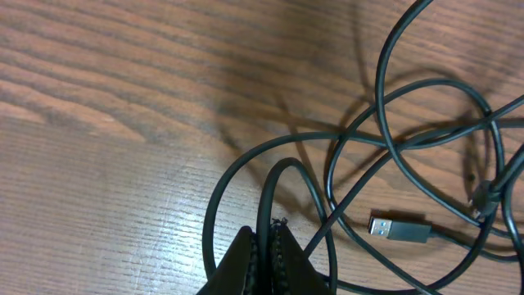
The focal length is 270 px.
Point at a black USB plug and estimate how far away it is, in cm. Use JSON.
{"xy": [399, 230], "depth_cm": 17.6}
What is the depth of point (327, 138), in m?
0.170
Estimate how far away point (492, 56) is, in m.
0.173
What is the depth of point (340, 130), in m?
0.171
